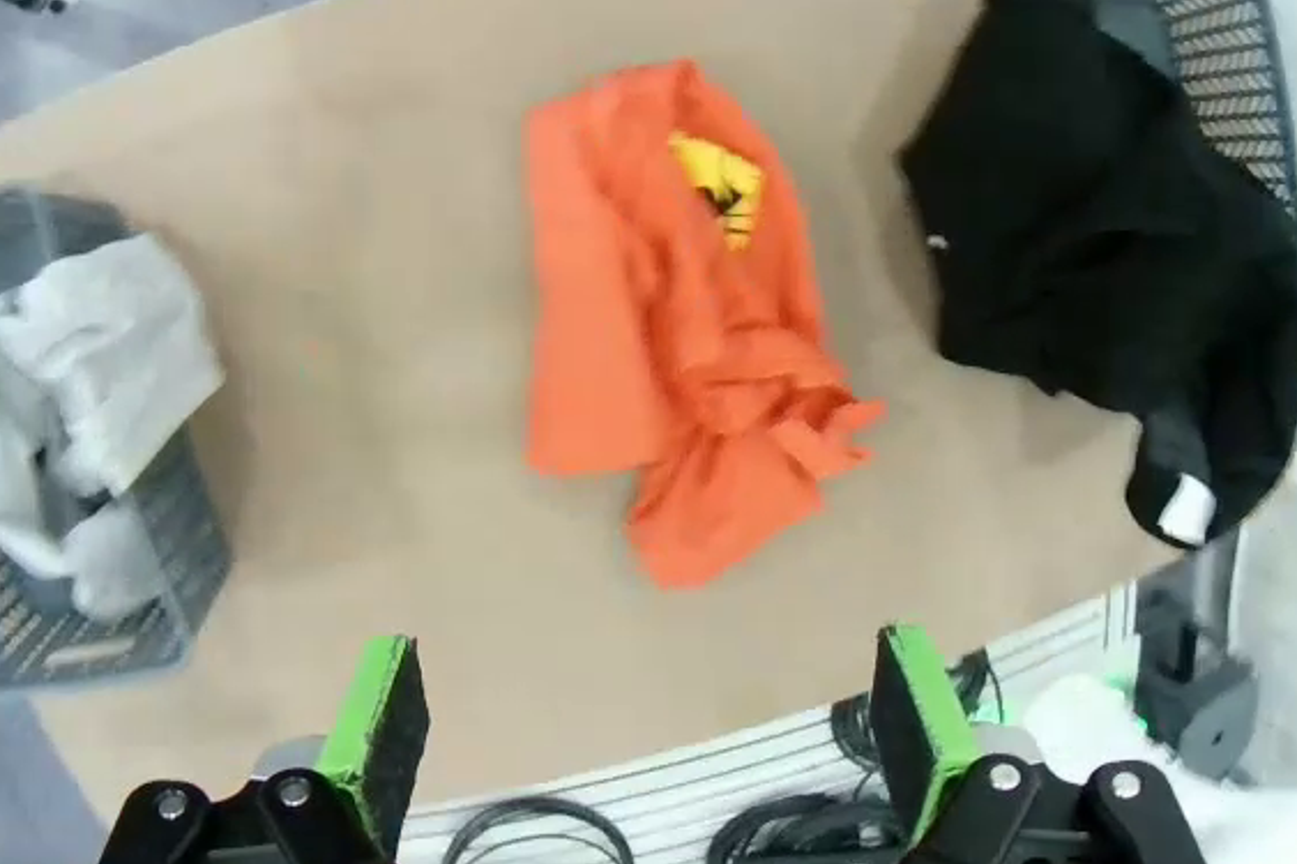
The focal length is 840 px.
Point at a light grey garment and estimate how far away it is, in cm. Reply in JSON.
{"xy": [88, 402], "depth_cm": 38.5}
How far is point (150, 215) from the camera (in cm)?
49.1
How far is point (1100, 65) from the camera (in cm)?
41.9
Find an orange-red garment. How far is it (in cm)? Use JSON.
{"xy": [689, 321], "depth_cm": 48.6}
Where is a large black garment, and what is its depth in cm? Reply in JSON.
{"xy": [1093, 238], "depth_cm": 45.0}
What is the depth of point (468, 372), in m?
0.540
